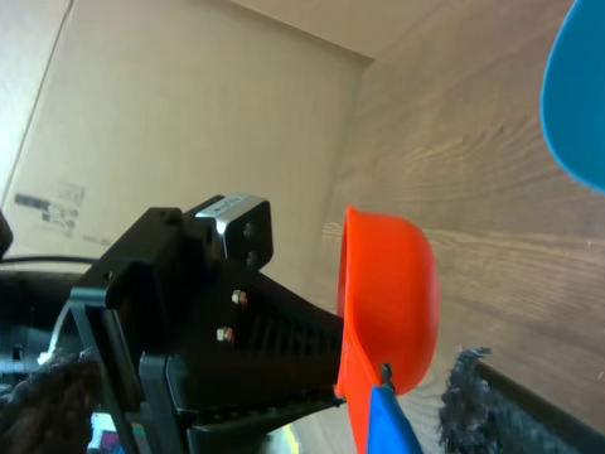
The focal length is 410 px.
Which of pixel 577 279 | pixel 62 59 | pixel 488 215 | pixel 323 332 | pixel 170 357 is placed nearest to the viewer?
pixel 170 357

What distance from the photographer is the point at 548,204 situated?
37.0 cm

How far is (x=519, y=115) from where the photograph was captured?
1.419 feet

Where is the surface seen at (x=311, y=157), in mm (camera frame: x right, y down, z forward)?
(19, -156, 916)

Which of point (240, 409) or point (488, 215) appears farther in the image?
point (488, 215)

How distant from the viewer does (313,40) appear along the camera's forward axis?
0.897 meters

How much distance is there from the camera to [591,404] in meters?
0.293

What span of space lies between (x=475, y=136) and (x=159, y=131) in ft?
1.898

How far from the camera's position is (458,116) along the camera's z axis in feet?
1.776

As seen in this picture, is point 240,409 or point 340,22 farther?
point 340,22

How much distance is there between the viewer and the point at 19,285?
158 mm

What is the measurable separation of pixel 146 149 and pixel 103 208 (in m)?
0.142

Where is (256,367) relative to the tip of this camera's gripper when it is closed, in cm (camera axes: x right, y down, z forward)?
(-0.9, 1.2, 4.0)

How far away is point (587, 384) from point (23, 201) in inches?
32.98

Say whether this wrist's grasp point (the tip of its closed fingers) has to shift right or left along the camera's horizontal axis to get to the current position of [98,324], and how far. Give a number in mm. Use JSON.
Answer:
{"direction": "left", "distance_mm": 58}

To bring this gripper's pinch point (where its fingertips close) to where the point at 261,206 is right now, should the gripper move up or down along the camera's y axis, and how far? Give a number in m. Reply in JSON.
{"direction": "up", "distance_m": 0.046}

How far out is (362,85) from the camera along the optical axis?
3.125 ft

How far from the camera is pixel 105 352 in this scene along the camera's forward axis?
128mm

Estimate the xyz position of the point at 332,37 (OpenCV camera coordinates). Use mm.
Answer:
(61, -396, 857)

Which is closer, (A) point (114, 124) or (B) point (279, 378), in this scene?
(B) point (279, 378)

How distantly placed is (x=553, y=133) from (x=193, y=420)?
0.823ft

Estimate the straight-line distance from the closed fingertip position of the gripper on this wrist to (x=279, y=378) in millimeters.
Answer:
47

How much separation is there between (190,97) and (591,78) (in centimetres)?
70.4

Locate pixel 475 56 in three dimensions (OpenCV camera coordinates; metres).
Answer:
(0.221, -0.219, 0.536)

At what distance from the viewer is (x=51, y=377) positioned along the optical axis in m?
0.073

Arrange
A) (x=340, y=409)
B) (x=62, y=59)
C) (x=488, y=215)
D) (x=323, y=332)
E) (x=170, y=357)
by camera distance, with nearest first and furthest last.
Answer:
(x=170, y=357), (x=323, y=332), (x=488, y=215), (x=340, y=409), (x=62, y=59)

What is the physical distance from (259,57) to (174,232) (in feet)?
2.606
